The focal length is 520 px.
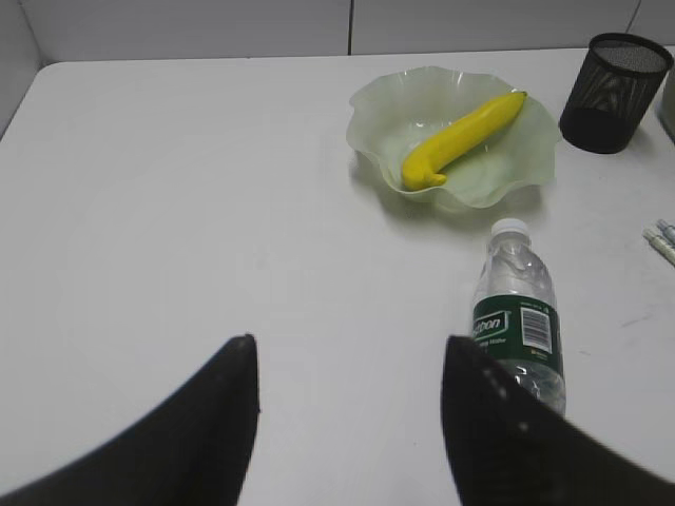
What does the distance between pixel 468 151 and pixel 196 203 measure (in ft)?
0.945

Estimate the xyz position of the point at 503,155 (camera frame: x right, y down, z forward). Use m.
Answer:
(0.174, -0.083, 0.547)

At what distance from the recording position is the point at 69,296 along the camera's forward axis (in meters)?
0.416

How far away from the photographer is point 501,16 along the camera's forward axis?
688 mm

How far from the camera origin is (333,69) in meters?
0.670

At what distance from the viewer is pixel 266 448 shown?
340 mm

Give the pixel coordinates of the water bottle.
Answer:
(519,317)

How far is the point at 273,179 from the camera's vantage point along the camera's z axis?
20.48 inches

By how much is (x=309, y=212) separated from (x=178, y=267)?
0.129m

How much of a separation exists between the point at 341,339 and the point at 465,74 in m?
0.342

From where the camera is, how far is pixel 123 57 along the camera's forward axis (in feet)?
2.175

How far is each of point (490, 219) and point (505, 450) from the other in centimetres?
43.1

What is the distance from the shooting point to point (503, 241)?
0.406 meters

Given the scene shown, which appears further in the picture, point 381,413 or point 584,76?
point 584,76

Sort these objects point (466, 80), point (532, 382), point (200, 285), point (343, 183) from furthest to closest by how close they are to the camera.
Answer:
1. point (466, 80)
2. point (343, 183)
3. point (200, 285)
4. point (532, 382)

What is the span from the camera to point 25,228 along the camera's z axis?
46.4 cm

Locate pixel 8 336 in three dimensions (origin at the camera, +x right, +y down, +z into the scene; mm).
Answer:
(-244, 76, 389)

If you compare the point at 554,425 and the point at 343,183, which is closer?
the point at 554,425
